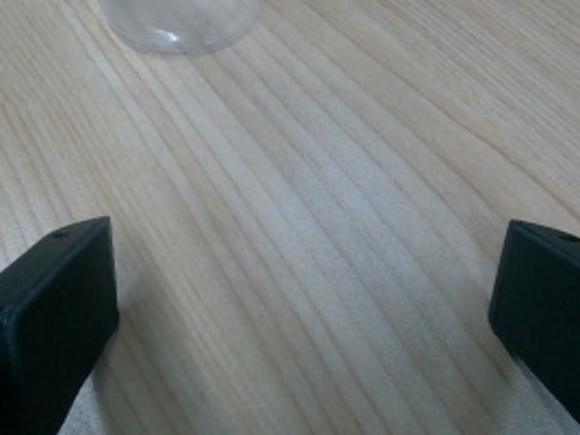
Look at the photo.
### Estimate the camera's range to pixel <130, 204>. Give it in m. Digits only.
0.114

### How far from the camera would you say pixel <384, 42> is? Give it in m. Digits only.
0.145

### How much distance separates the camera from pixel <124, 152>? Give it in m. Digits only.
0.121

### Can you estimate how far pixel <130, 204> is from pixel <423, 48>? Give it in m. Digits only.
0.097

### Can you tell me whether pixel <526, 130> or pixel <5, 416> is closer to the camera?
pixel <5, 416>

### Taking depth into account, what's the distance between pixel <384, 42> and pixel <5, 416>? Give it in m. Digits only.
0.134

